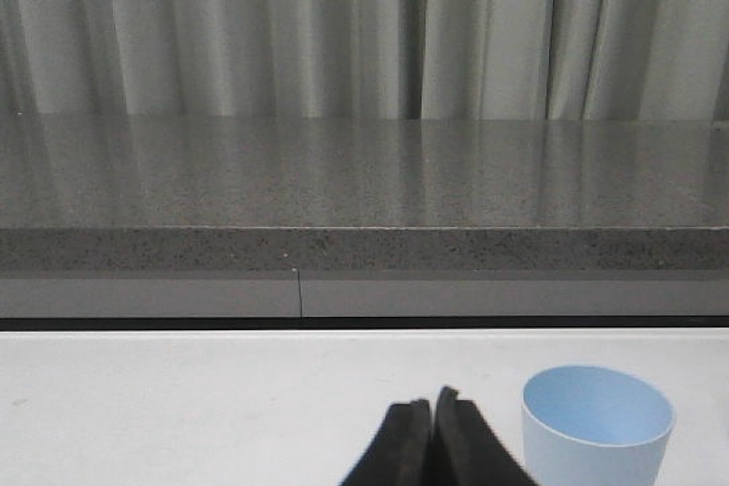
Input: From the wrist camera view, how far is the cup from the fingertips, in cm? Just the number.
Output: 21.3
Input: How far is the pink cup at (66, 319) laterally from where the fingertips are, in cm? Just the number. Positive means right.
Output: Not in frame.
